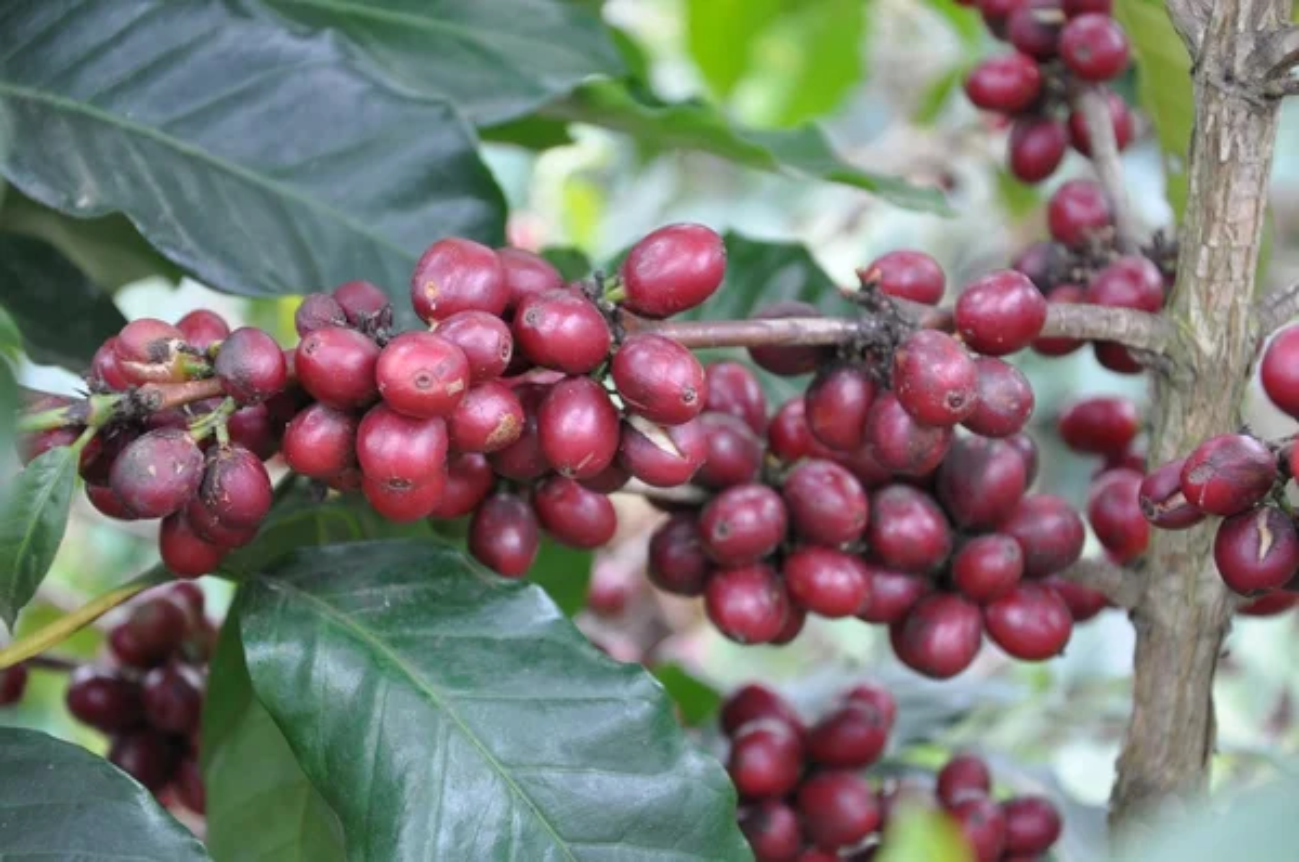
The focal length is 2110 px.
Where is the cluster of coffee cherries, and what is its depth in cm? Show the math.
Pixel: (886, 490)
Edges: (652, 546), (1033, 451)
Span in pixels = √((1033 - 652)² + (546 - 451)²) = 393 px
True span ≈ 6.2 cm
Distance from the camera = focal length × true span / span in pixels = 2110 × 6.2 / 393 = 33.3 cm
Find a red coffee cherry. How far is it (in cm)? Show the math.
Pixel: (672, 269)
Edges: (624, 299), (722, 241)
Span in pixels = √((722 - 624)² + (299 - 241)²) = 114 px
True span ≈ 1.6 cm
Distance from the camera = focal length × true span / span in pixels = 2110 × 1.6 / 114 = 29.6 cm
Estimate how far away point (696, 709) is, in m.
0.444
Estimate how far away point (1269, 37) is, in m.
0.287
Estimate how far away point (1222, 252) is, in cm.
30.5
